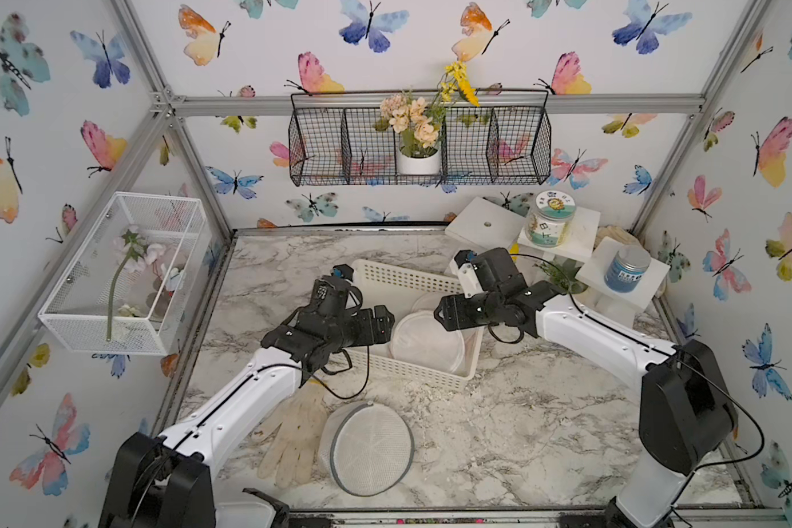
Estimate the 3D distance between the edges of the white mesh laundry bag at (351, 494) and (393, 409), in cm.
16.2
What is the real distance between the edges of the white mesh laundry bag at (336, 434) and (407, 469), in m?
0.16
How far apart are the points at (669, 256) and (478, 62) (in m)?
0.70
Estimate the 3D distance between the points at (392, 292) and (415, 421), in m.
0.33
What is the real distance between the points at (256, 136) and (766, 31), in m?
1.07
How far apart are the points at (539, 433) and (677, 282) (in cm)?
56.4
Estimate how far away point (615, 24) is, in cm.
86.1
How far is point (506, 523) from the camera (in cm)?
78.4
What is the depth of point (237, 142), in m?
1.05
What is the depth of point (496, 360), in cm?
98.2
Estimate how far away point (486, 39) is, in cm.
88.5
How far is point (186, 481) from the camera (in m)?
0.40
